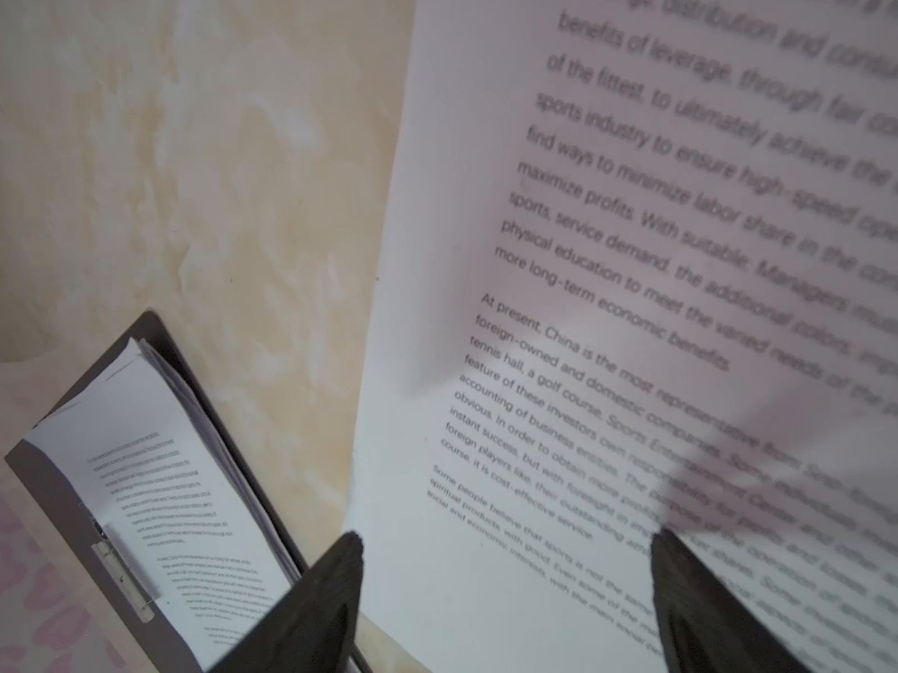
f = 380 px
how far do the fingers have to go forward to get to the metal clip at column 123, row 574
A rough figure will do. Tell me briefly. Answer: Around 5 in forward.
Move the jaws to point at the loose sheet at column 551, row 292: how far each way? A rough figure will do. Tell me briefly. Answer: Adjust 1 in right and 2 in up.
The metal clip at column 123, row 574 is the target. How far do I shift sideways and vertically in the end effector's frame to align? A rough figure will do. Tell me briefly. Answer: Shift 11 in left and 8 in down.
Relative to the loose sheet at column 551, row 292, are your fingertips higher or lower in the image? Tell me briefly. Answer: In the image, the fingertips appear lower than the loose sheet at column 551, row 292.
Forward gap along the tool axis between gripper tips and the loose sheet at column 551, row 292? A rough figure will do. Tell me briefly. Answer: The loose sheet at column 551, row 292 is 1 in ahead.
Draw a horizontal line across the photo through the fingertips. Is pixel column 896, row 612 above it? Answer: No.
